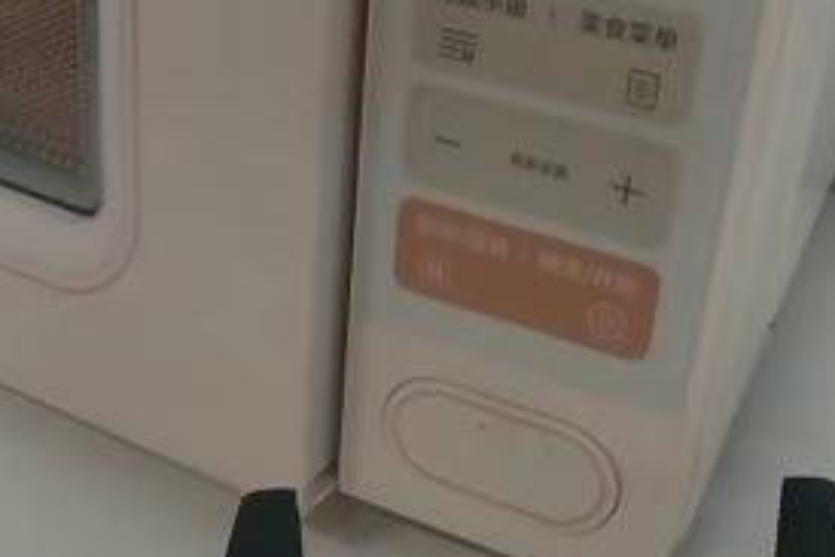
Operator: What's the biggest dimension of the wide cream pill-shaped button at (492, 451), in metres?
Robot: around 0.057 metres
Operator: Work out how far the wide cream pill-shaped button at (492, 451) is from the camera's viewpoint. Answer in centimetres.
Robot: around 27.1 centimetres
